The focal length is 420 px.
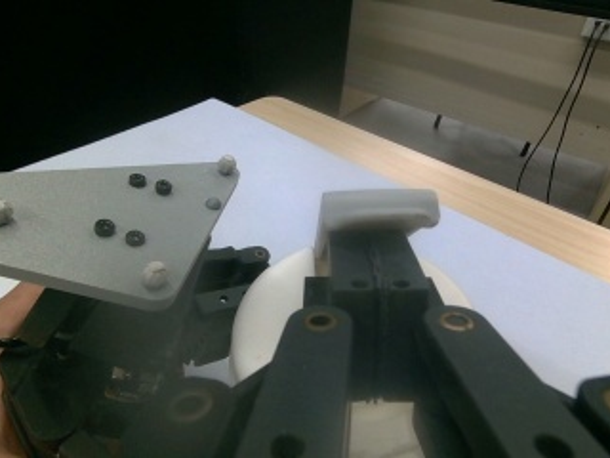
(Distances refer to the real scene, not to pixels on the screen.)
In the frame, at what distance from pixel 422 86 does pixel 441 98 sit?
0.261ft

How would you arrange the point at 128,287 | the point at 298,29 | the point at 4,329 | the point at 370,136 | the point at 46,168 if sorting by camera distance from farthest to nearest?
the point at 298,29
the point at 370,136
the point at 46,168
the point at 4,329
the point at 128,287

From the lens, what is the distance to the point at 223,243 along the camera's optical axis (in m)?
0.327

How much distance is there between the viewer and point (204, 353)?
171 millimetres

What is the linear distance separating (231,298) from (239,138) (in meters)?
0.316

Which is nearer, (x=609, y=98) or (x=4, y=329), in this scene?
(x=4, y=329)

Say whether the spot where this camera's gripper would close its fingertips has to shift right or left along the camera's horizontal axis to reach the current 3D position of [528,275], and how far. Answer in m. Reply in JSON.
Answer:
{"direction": "right", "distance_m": 0.151}

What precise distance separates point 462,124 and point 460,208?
1.734 m

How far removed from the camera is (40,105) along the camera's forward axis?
709mm

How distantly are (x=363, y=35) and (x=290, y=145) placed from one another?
3.966 ft

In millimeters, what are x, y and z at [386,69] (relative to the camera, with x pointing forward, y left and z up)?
(1483, -295, 576)

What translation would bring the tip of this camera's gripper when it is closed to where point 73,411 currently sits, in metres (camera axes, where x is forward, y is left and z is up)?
(0.004, 0.078, -0.044)

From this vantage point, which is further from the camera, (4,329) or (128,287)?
(4,329)

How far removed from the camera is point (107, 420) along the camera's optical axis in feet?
0.394

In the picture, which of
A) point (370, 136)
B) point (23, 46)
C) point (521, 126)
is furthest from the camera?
point (521, 126)

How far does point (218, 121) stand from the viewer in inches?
19.12

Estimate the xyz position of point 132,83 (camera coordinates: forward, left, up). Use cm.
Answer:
(80.5, 32.8, 27.9)

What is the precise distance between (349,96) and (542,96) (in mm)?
920

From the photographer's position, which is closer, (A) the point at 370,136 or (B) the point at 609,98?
(A) the point at 370,136

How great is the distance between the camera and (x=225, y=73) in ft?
3.120

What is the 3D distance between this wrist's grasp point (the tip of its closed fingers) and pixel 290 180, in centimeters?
28.8

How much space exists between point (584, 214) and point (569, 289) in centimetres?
139.0

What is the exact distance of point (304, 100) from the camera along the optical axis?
121.1 centimetres

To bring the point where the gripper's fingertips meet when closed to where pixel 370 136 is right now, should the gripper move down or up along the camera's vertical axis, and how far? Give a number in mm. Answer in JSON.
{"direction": "up", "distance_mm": 119}

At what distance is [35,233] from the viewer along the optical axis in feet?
0.303

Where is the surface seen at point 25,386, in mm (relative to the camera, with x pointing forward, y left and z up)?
(118, 77, -44)

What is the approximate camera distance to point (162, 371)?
12.8 cm
